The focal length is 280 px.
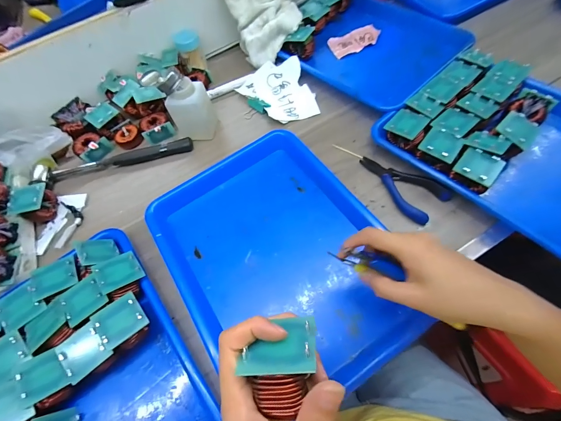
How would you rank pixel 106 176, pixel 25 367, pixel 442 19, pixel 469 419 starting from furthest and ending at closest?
pixel 442 19 → pixel 106 176 → pixel 469 419 → pixel 25 367

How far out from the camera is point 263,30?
52.3cm

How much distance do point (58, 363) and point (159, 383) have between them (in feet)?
0.348

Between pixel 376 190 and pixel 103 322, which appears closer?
pixel 103 322

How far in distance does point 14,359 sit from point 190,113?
0.375 m

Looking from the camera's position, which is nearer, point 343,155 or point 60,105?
point 343,155

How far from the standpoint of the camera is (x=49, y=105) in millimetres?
508

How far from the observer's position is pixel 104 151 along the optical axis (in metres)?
0.495

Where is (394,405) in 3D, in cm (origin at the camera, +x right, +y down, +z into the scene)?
(15.8, 26.9, 38.7)

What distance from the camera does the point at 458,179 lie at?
0.369 m

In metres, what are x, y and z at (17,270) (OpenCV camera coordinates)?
(-0.354, 0.081, 0.378)

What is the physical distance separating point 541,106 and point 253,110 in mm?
439

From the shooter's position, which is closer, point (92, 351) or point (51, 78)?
point (92, 351)

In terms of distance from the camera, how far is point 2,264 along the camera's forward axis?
0.365 meters

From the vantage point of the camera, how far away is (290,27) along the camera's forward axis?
526 mm

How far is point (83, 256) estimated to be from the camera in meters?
0.345

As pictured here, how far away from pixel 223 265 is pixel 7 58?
1.594ft

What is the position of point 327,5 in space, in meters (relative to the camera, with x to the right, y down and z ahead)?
(0.097, -0.422, 0.576)

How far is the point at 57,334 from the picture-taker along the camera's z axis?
31.5cm

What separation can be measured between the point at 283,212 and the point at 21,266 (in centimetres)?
36.8

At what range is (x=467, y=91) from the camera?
0.425 m

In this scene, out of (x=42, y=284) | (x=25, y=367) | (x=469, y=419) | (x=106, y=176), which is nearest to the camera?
(x=25, y=367)

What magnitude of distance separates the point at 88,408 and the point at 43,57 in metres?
0.538
